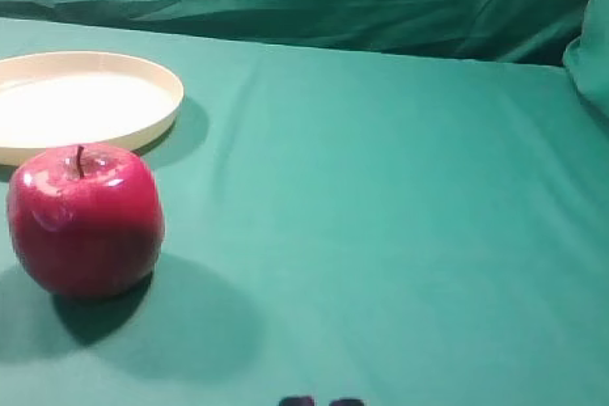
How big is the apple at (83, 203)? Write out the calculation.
Real span ~ 7.7 cm
Opposite edges: (75, 145), (97, 298)
Span in pixels = sqrt((97 - 75)**2 + (298 - 145)**2) = 155 px
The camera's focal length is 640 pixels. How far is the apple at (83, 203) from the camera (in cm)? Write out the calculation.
Distance from the camera = focal length * real span / span in pixels = 640 * 7.7 / 155 = 31.8 cm
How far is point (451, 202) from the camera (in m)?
0.428
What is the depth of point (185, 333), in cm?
32.1
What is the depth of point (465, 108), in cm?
54.4
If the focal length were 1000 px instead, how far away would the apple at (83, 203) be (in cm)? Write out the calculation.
Distance from the camera = focal length * real span / span in pixels = 1000 * 7.7 / 155 = 49.7 cm
